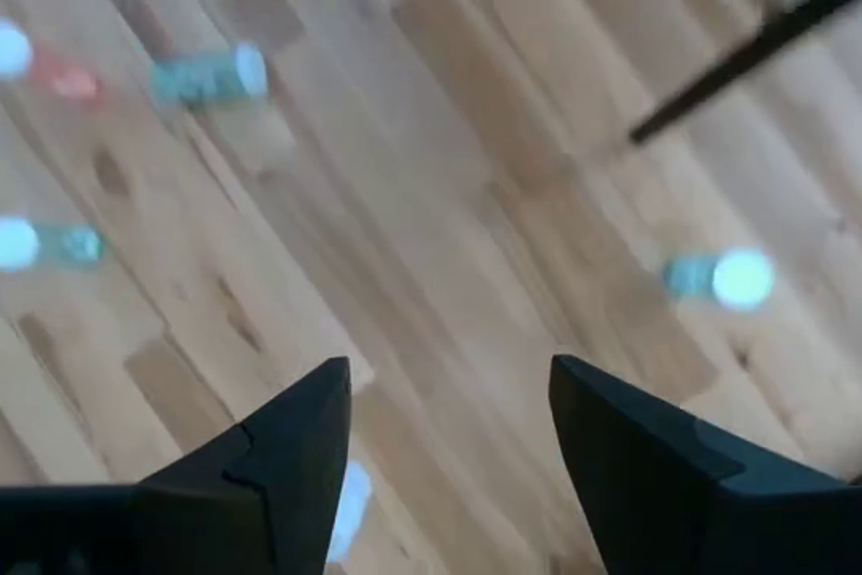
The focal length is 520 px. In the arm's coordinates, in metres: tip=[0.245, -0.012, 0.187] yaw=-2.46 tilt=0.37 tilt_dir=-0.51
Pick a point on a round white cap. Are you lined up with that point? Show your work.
Round white cap: at (10, 241)
Going straight down, the gripper lands at: (477, 313)
Gap right in the image ≈ -0.240 m
Gap up in the image ≈ 0.039 m
Image right, in the arm's axes = (cos(yaw), sin(yaw)) = (cos(-2.46), sin(-2.46)) = (-0.777, -0.630)
Image up, in the arm's axes = (-sin(yaw), cos(yaw)) = (0.630, -0.777)
Move = gap right × image right + gap up × image up = -0.240 × (-0.777, -0.630) + 0.039 × (0.630, -0.777) = (0.211, 0.121) m
Goal = tip + move = (0.245, -0.012) + (0.211, 0.121) = (0.456, 0.109) m
Distance to move = √(0.211² + 0.121²) = 0.243 m
Lined up (within 0.02 m)? 0.243 ≥ 0.02, so no
